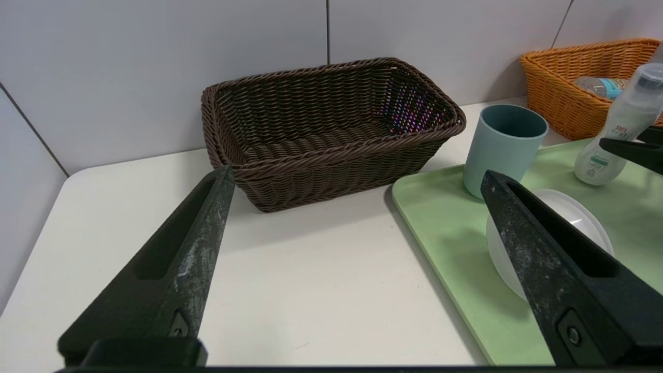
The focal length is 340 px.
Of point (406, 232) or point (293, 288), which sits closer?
point (293, 288)

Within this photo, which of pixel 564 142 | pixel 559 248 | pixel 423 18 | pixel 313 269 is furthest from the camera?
pixel 564 142

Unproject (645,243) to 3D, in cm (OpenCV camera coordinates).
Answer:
(35.2, 6.1, 37.0)

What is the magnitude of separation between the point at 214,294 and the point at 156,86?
0.941ft

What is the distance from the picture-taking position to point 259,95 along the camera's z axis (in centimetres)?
46.6

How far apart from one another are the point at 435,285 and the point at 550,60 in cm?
48.3

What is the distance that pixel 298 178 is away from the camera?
0.364 meters

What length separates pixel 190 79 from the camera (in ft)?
1.461

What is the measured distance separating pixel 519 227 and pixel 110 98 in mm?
497

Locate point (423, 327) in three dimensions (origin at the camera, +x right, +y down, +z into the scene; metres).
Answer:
(0.085, 0.128, 0.308)

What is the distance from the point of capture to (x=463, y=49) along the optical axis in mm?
529

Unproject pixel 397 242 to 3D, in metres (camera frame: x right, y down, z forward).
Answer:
(0.076, 0.062, 0.380)

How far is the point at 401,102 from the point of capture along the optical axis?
0.496 metres

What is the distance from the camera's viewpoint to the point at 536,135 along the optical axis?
374 millimetres

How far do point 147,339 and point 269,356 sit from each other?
25.8cm

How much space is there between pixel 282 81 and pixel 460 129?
0.807 feet

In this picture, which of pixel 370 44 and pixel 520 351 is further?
pixel 370 44

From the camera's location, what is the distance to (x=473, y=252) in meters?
0.365

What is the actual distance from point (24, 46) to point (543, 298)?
20.76 inches

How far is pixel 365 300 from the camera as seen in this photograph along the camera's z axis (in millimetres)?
329

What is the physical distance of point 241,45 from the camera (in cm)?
43.4

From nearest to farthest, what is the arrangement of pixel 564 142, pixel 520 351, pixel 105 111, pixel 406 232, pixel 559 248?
pixel 559 248 < pixel 520 351 < pixel 406 232 < pixel 105 111 < pixel 564 142

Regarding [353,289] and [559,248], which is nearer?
[559,248]
